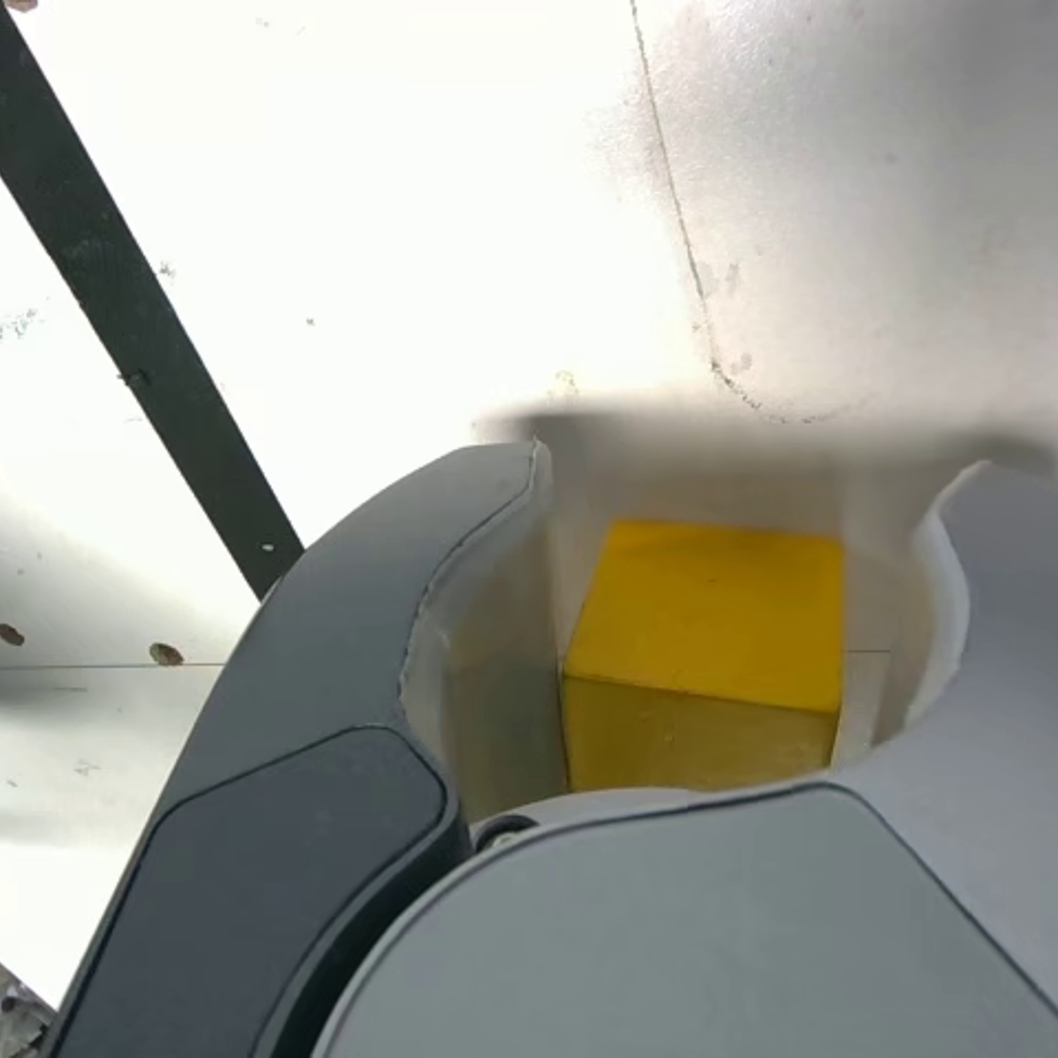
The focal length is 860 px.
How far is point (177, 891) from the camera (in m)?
0.065
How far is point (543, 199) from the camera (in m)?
0.125
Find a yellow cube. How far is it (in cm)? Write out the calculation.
Position in the image: (702, 684)
Opposite edges: (567, 656), (840, 656)
Size in the image = 840 - 567 = 273 px
Physical size: about 3.9 cm
Distance = focal length * physical size / size in the image = 860 * 3.9 / 273 = 12.3 cm
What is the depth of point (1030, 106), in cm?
10.3
